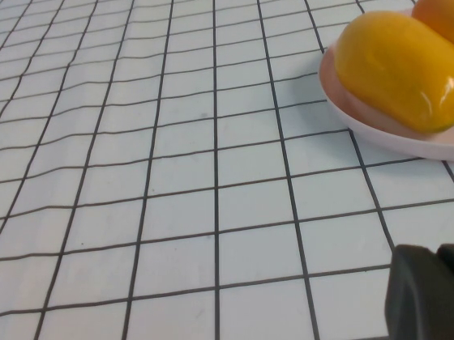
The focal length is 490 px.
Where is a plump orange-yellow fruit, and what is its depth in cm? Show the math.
Position in the image: (393, 62)
Opposite edges: (382, 111), (431, 29)
Apparent size = √((431 - 382)² + (111 - 29)²) = 96 px
Real size ≈ 6.1 cm
Depth = focal length × real size / apparent size = 490 × 6.1 / 96 = 31.1 cm
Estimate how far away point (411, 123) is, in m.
0.30
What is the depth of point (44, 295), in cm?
27.6
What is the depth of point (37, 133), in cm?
39.7
